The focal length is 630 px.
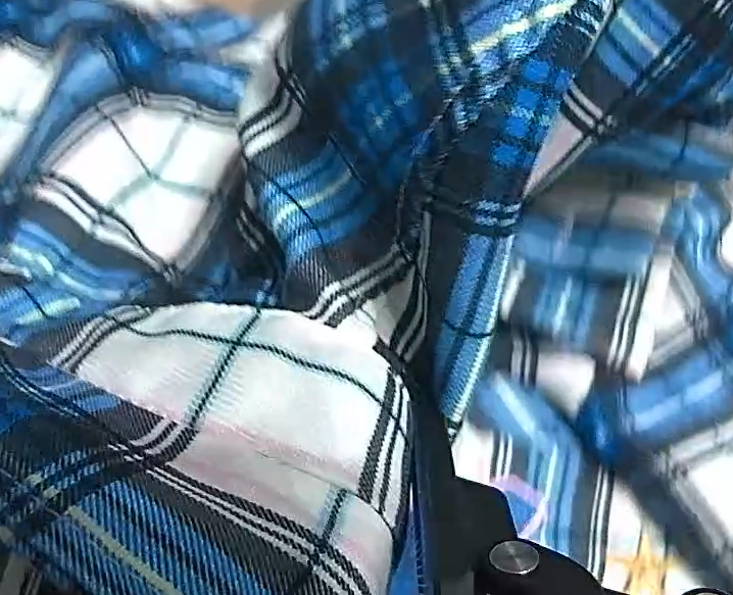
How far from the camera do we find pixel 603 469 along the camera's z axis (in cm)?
20.5

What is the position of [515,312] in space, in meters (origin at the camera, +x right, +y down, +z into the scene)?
(0.055, 0.006, 0.229)

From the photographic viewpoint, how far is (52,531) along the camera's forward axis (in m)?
0.070

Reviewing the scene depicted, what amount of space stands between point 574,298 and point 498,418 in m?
0.055

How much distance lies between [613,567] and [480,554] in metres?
0.121

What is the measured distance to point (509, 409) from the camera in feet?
0.709

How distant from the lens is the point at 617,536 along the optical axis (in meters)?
0.191

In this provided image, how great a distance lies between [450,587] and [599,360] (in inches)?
5.99

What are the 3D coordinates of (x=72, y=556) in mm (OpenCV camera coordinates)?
(-37, 33, 69)

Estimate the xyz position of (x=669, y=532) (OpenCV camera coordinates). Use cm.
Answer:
(10.4, 8.3, 19.1)

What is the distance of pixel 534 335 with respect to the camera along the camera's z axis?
22.8cm

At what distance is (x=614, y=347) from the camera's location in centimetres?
22.2

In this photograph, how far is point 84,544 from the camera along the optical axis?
0.232 feet

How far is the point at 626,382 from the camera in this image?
0.217 meters

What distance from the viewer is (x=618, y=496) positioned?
0.200 metres

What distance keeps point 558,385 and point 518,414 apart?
0.063 feet
